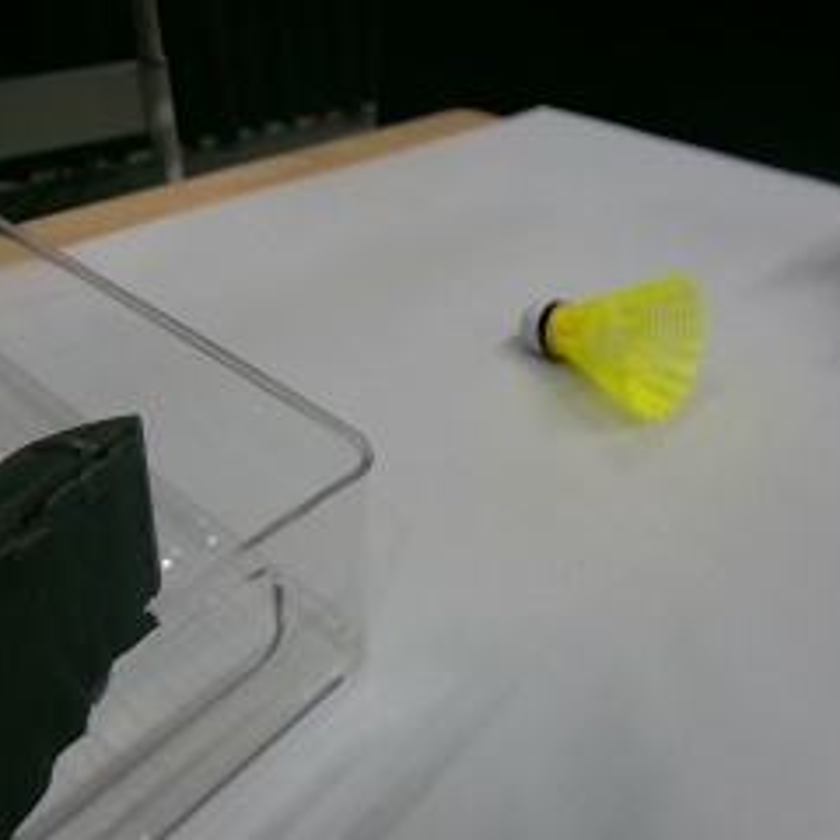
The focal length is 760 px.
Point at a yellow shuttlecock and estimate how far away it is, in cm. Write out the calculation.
Pixel: (624, 334)
Opposite edges: (606, 294), (632, 410)
Size in the image = sqrt((632 - 606)^2 + (410 - 294)^2) = 119 px
Actual size: about 5.2 cm
Distance = focal length * actual size / size in the image = 760 * 5.2 / 119 = 33.2 cm
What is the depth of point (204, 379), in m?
0.221
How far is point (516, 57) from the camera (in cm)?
109.3
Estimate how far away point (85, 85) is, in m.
1.729
